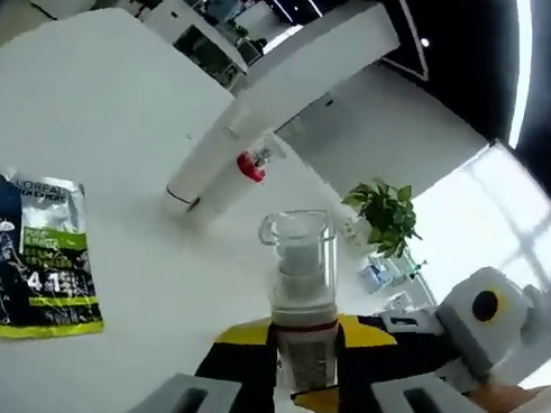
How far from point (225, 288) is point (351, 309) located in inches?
17.10

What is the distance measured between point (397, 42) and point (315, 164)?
2.132m

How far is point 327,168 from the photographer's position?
3.061 meters

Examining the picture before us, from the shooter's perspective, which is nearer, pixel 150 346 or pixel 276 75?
pixel 150 346

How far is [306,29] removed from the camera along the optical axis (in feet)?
8.036

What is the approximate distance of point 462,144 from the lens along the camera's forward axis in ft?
6.789

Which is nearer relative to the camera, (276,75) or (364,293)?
(364,293)

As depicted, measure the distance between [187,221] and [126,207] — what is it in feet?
0.323

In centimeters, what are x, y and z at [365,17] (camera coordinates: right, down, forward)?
(99.4, -229.7, 201.7)

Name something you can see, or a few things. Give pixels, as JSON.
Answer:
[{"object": "clear bottle", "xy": [300, 293]}, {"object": "bench", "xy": [100, 95]}]

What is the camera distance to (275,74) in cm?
247.1

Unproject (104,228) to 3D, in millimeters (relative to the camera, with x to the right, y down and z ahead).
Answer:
(-185, 22, 206)

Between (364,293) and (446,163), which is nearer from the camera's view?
(364,293)

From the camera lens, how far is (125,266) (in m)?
0.204

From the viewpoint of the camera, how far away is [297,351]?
0.093 m

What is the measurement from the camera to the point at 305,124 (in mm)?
3527

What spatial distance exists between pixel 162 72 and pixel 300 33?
9.212 ft

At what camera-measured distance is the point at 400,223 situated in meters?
0.910
